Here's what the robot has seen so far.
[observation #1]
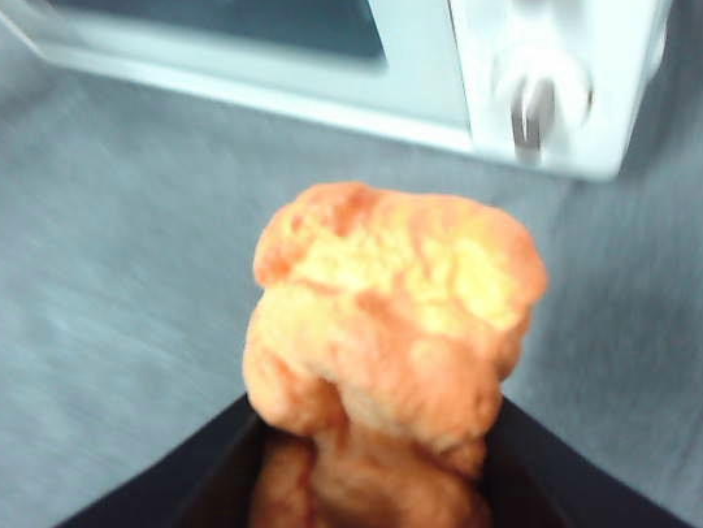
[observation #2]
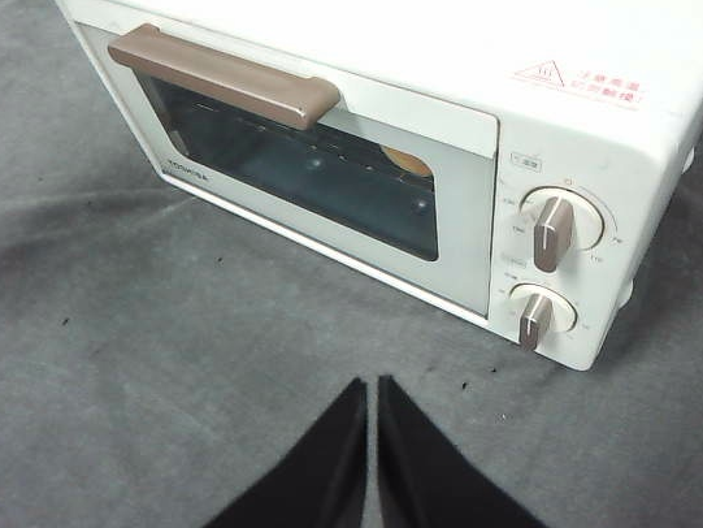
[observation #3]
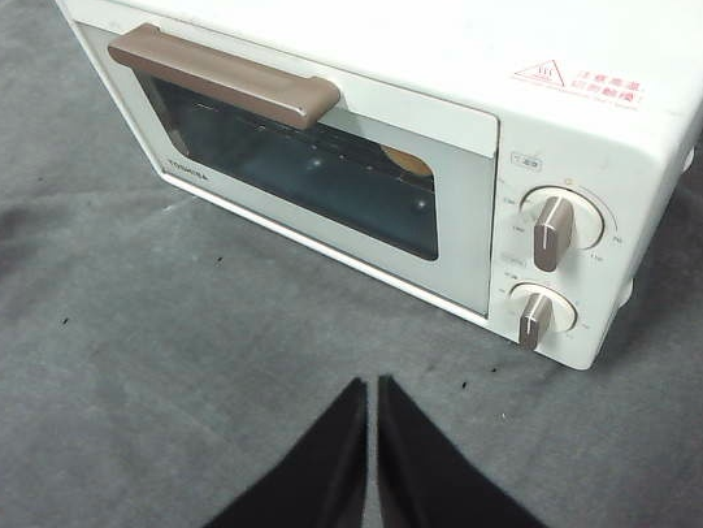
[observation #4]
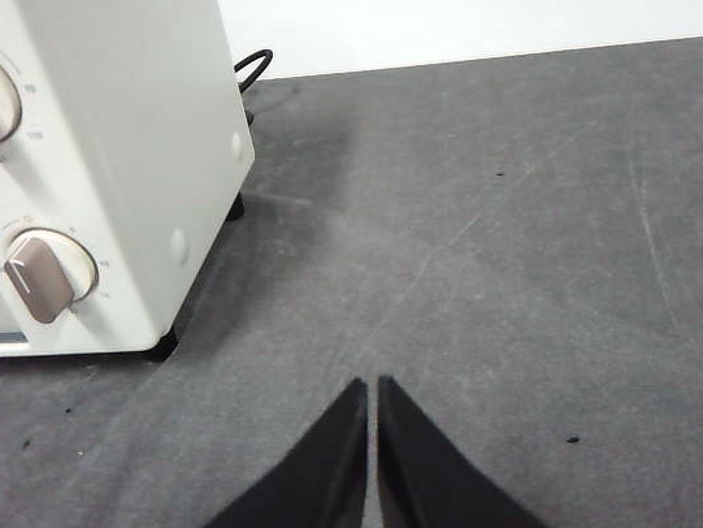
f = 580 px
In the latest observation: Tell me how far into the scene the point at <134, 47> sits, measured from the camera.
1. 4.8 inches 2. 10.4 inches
2
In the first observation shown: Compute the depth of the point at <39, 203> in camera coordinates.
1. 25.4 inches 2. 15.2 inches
2
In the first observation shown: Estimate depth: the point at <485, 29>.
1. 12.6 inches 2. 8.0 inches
2
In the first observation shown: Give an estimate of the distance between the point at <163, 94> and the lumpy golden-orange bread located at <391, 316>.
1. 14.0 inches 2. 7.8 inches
1
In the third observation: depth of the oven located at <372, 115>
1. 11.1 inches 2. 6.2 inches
1
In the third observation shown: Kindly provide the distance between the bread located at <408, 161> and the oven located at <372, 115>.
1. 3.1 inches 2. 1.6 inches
2
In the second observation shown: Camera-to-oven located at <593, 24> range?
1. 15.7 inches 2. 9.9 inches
2
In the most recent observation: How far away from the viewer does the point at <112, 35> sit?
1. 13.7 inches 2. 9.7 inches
2
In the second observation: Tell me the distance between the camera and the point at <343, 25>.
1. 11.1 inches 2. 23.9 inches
1
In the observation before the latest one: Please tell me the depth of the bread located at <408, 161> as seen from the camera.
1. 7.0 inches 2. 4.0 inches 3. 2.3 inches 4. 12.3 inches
4
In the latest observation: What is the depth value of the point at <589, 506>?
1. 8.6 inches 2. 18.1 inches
1
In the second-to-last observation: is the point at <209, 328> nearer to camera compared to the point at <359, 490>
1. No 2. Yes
1
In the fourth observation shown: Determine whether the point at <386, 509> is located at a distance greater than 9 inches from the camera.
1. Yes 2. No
2
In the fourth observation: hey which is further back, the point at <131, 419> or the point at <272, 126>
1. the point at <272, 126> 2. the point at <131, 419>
1
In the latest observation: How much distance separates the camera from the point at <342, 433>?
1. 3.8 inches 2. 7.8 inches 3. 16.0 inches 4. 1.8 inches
1
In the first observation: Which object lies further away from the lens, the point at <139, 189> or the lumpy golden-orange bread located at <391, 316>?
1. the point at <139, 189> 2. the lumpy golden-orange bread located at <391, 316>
1
